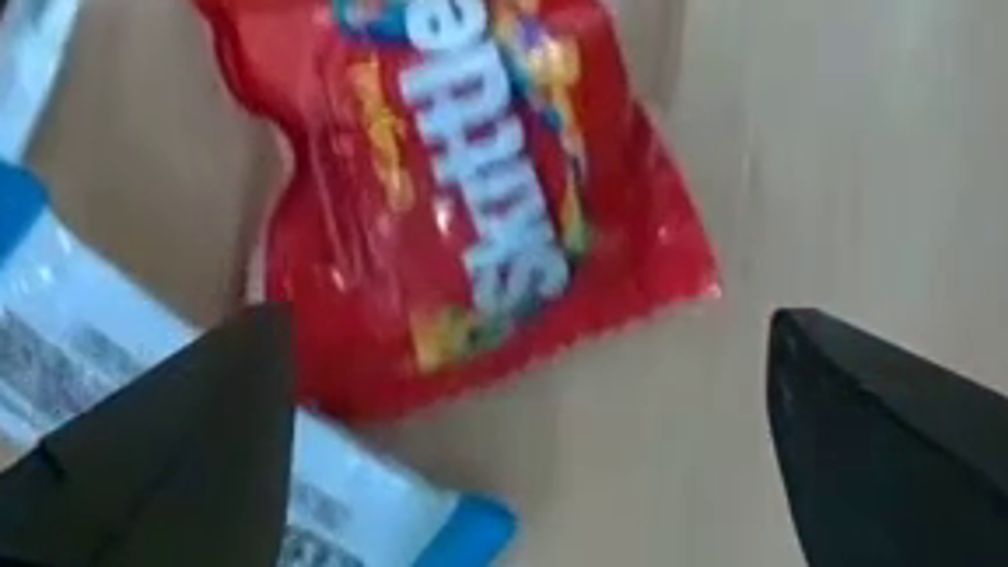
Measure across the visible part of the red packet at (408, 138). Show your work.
Real size ≈ 5.0 cm
Opposite edges: (273, 191), (622, 55)
Size in pixels = √((622 − 273)² + (191 − 55)²) = 375 px
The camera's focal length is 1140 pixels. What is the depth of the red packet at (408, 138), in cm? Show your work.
Depth = focal length × real size ÷ size in pixels = 1140 × 5.0 ÷ 375 = 15.2 cm
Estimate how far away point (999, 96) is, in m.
0.190
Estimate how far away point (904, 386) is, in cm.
8.7
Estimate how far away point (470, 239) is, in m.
0.151
